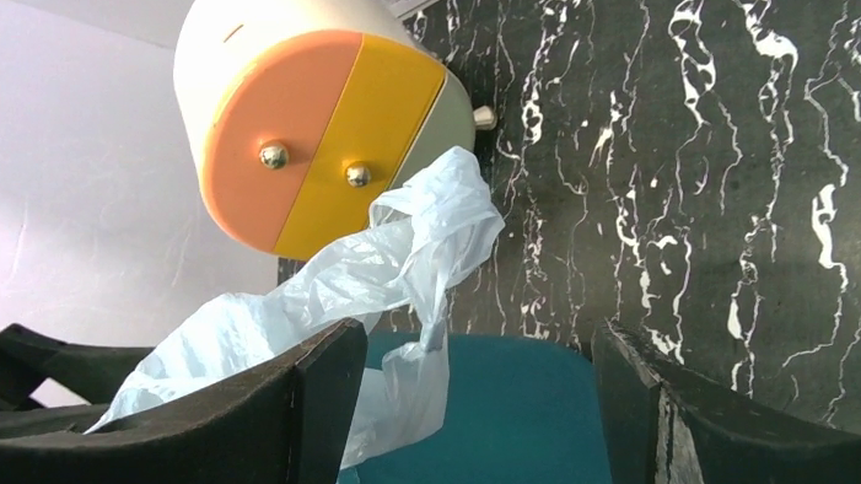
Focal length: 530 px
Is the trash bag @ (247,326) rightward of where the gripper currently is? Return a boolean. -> False
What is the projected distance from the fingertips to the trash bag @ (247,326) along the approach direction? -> About 2.0 centimeters
